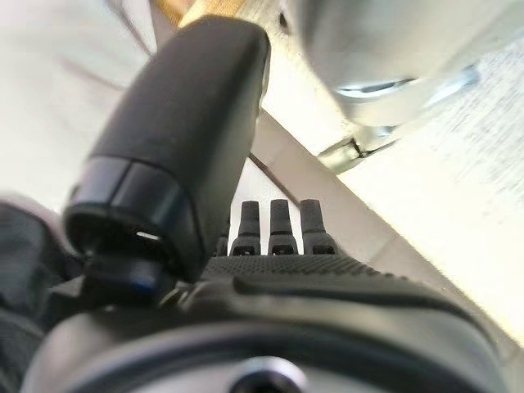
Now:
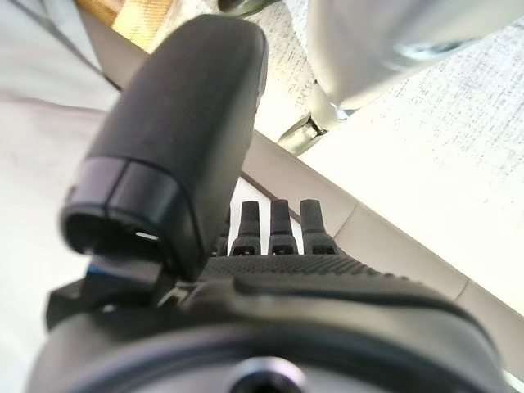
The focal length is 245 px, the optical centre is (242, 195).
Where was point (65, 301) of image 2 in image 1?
on the gripper
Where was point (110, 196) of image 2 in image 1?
on the gripper
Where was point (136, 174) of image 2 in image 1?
on the gripper
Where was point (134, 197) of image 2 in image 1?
on the gripper
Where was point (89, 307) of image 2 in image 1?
on the gripper
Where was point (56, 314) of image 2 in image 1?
on the gripper
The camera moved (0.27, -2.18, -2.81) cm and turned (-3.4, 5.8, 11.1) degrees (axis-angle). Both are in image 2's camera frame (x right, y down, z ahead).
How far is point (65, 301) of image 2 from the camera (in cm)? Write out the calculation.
Same point in image 1: it moves with the camera, so can't triangulate
Estimated depth ≈ 5.2 cm
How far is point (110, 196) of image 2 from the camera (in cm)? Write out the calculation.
Same point in image 1: it moves with the camera, so can't triangulate
Estimated depth ≈ 4.8 cm
